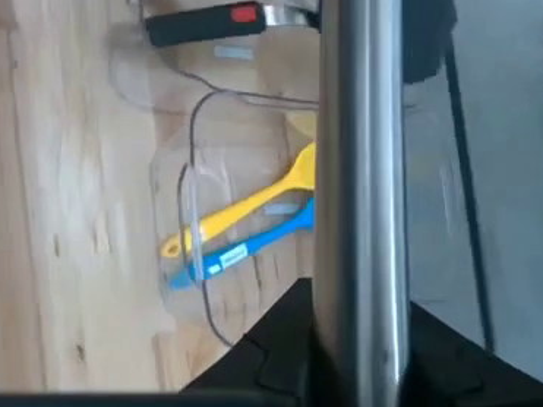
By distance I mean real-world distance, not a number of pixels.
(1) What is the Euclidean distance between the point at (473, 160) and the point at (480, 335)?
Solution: roughly 0.77 m
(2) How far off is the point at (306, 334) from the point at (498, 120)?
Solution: roughly 2.45 m
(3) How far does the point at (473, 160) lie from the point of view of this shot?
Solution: roughly 2.08 m
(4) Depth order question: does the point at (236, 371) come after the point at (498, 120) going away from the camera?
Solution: no
